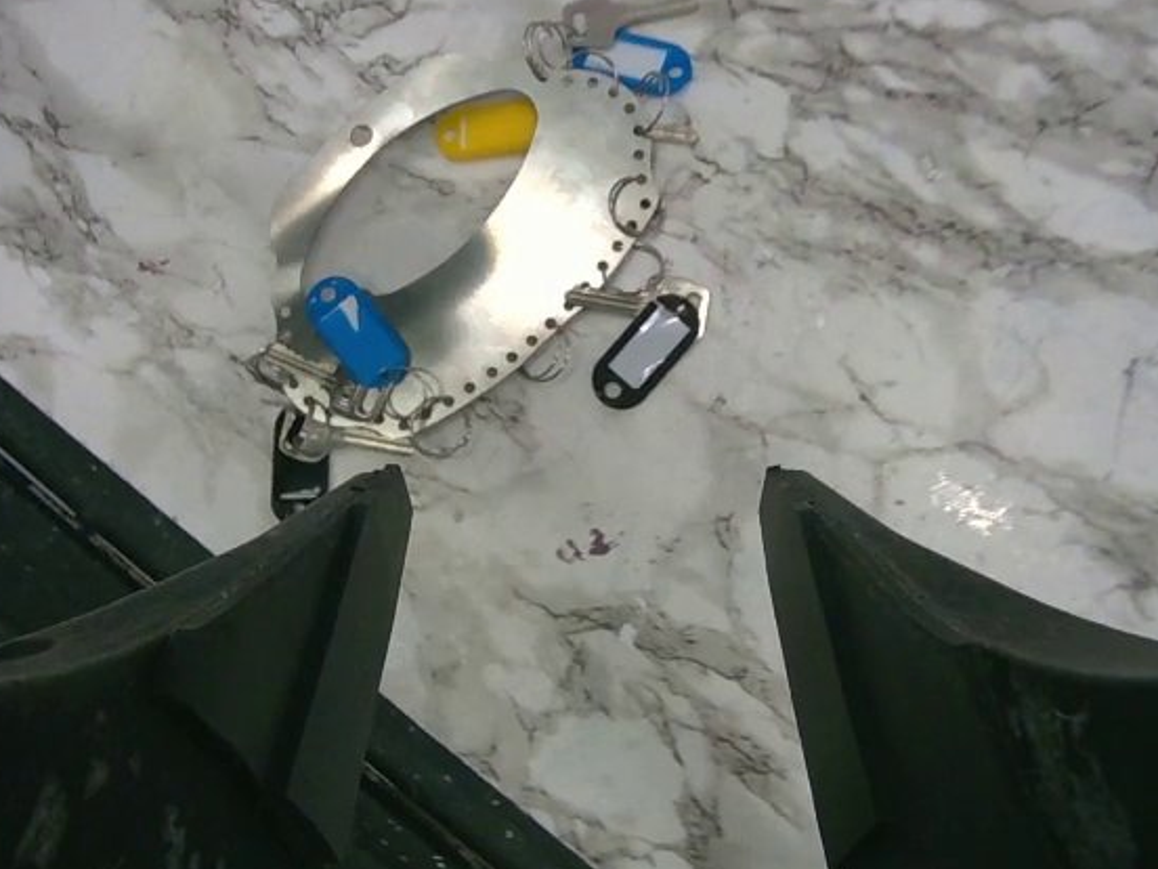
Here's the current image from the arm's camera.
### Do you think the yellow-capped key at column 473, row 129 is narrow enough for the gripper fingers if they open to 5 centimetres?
yep

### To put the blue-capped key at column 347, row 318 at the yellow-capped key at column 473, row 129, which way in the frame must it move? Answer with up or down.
up

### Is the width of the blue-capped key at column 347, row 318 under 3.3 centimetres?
yep

